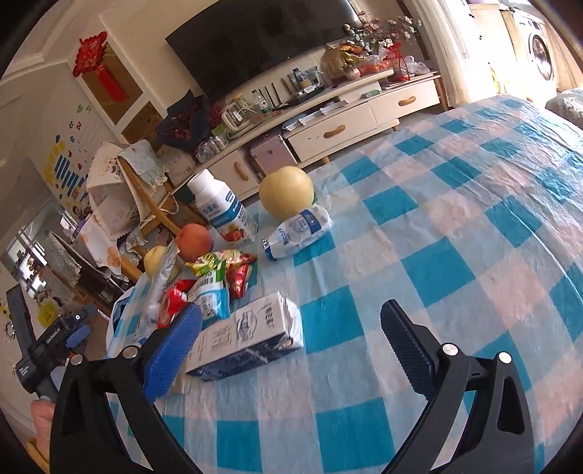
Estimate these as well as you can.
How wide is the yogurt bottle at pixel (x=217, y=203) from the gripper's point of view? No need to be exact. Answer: That'd be about 6 cm.
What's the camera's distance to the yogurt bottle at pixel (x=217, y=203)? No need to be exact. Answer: Roughly 33 cm.
